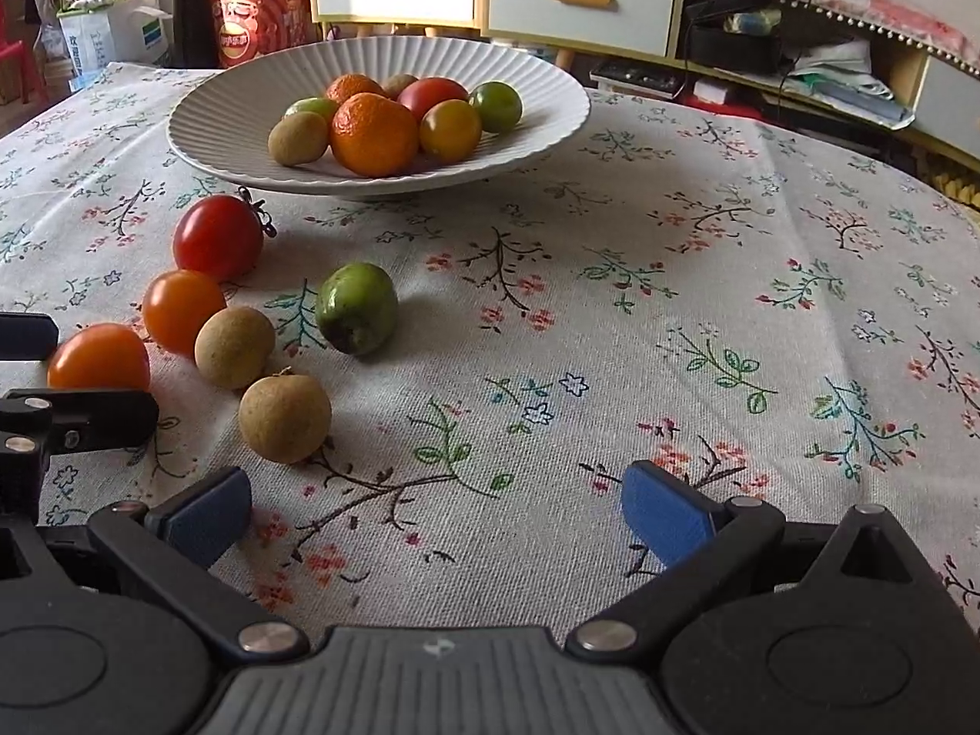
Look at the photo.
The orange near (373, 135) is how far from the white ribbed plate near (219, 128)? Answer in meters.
approximately 0.086 m
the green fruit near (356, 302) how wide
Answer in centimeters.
approximately 2.6 cm
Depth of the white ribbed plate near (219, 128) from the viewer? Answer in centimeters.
approximately 25.9 cm
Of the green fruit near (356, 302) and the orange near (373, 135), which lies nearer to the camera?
the green fruit
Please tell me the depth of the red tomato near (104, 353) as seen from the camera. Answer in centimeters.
approximately 15.6 cm
